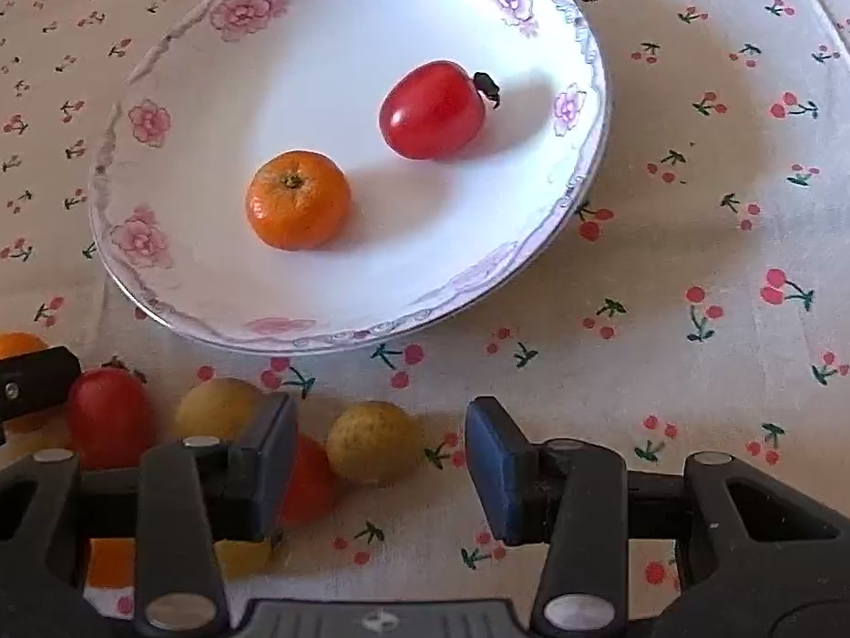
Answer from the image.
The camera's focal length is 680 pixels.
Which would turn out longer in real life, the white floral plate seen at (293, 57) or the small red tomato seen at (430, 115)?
The white floral plate.
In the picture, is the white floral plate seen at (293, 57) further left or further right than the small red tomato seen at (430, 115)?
Left.
